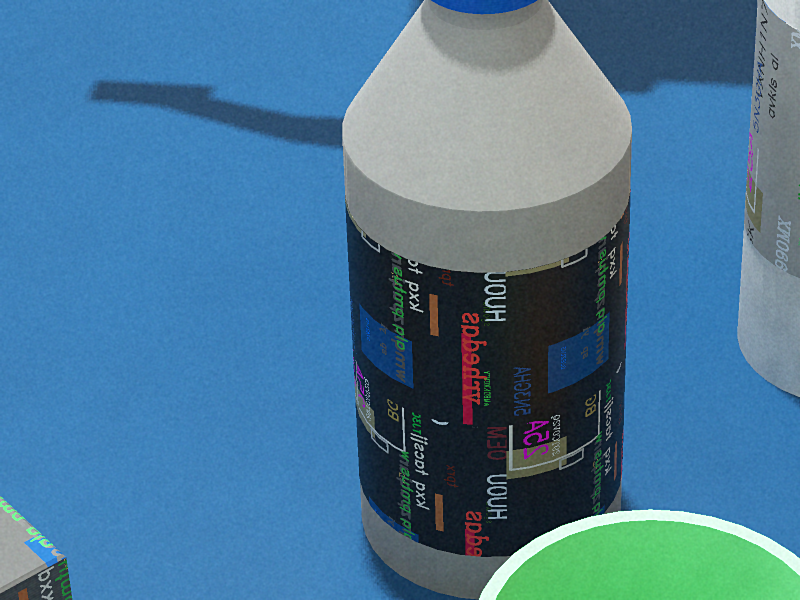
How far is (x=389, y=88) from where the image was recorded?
608 mm

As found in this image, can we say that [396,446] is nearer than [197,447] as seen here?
Yes

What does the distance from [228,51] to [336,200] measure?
93mm

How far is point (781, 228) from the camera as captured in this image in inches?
27.71

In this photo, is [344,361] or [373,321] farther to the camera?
[344,361]

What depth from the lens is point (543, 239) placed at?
0.61 m

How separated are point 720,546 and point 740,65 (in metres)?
0.36

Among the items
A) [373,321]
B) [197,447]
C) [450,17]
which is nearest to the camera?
[450,17]

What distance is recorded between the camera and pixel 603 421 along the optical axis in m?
0.65

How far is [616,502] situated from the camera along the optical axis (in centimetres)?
68.3

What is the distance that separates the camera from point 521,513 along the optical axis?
655 mm

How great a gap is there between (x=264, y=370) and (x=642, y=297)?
0.367 feet

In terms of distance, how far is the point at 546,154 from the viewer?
1.965ft

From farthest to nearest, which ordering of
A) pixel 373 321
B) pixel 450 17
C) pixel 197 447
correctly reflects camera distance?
pixel 197 447, pixel 373 321, pixel 450 17

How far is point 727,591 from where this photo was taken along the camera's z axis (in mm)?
531

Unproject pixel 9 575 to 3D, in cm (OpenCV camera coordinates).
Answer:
(-8.6, 6.1, 59.0)

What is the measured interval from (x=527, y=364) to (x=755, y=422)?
0.391 ft

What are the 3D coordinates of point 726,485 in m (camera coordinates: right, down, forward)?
(0.086, 0.049, 0.704)

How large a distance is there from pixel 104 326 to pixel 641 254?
159 millimetres

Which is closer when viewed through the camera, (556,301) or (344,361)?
(556,301)

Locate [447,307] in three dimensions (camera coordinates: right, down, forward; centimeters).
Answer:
(1.1, 0.2, 61.7)

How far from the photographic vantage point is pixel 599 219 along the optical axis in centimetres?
61.3

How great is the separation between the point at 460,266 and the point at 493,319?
0.02m
